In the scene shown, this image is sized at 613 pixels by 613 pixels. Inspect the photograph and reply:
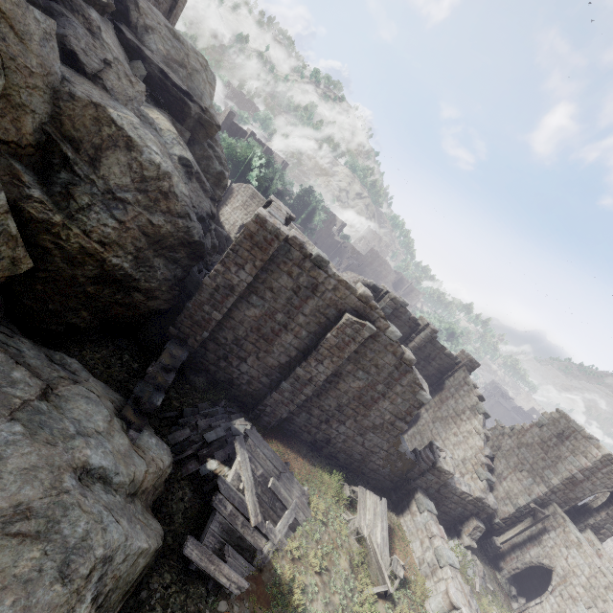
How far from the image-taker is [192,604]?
712 cm

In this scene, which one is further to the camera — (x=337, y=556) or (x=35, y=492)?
(x=337, y=556)

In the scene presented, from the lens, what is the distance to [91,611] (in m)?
5.20

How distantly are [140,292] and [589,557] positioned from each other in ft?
86.4

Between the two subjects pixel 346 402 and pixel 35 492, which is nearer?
pixel 35 492

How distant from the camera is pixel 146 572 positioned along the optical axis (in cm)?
674

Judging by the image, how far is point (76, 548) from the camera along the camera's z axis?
16.8 feet

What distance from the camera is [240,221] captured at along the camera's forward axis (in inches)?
1401

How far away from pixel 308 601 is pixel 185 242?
39.7 ft

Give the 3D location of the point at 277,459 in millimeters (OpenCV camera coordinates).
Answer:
(-1060, 5545, 11125)

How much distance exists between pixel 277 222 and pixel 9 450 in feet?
29.6

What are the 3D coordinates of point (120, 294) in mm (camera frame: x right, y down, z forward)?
(-6486, -417, 10672)

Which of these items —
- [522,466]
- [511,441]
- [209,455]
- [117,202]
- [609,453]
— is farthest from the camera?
[511,441]

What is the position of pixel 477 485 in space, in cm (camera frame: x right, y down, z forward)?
(1030, 1076, 1847)

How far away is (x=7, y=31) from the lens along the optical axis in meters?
6.79

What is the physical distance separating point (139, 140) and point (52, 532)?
973cm

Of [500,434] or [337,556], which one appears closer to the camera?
[337,556]

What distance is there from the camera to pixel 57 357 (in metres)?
8.66

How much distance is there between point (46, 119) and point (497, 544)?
97.1ft

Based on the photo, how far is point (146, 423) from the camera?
8.57 m

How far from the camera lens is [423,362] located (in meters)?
24.7

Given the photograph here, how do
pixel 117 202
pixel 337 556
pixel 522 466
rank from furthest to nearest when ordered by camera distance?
pixel 522 466 → pixel 337 556 → pixel 117 202

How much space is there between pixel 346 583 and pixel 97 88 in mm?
17971
